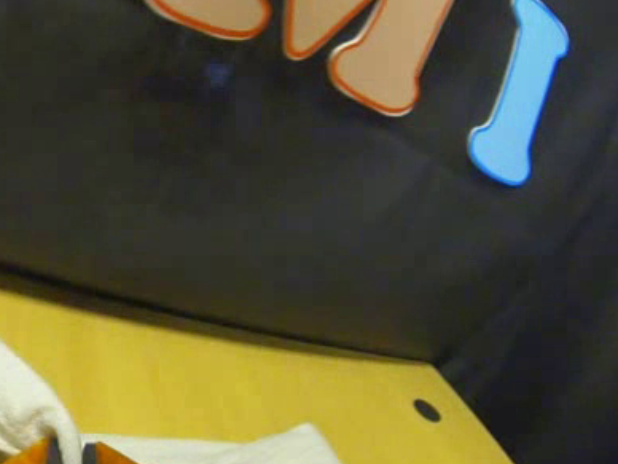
depth of the surface at 332,193 - 52 cm
3D dist the surface at 467,203 to the surface at 332,193 - 21 cm
depth of the surface at 467,203 - 63 cm
the surface at 496,319 camera range - 85 cm
the surface at 363,410 → the surface at 309,227 length - 28 cm
estimated depth of the surface at 309,227 - 54 cm
viewer distance to the surface at 93,349 - 42 cm
the surface at 72,109 distance from viewpoint - 35 cm
